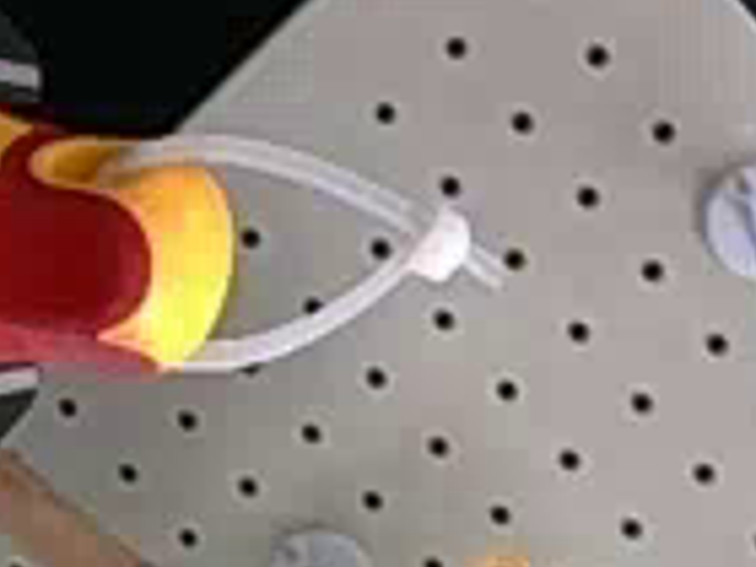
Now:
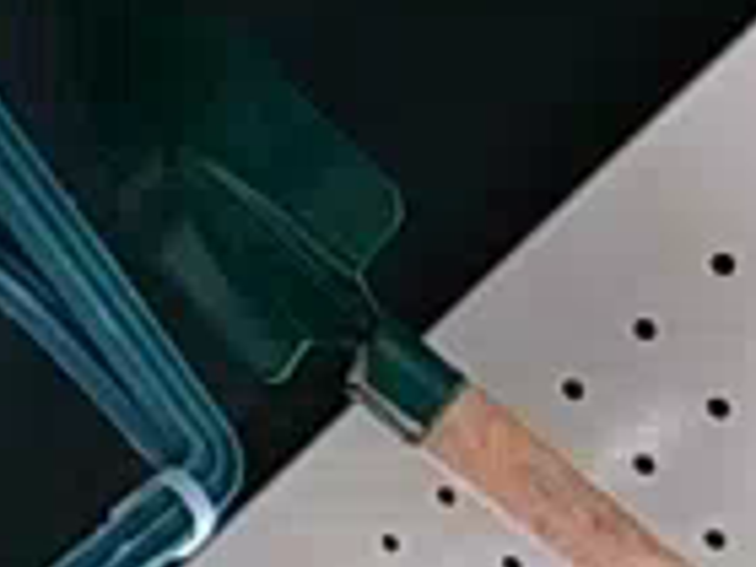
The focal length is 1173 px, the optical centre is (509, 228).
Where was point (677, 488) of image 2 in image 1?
[156, 493]
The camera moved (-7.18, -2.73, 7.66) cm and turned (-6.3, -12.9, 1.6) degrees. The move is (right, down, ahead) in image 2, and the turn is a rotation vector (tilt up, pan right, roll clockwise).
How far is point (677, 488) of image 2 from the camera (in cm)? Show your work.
Match in image 1: (156, 493)
Lens distortion: small
Corrected for the turn = (156, 493) rotated by (6.3, 12.9, -1.6) degrees = (439, 358)
Shift in x = 439 − 677 = -238 px
Pixels from centre = 439 − 509 = -70 px
Depth = (focal length × move right − pixels from centre × move ahead) ÷ shift = (1173 × (-7.18) − (-70) × 7.66) ÷ (-238) = (-8422.14 − (-536.2)) ÷ (-238) = -7885.94 ÷ (-238) = 33.1 cm
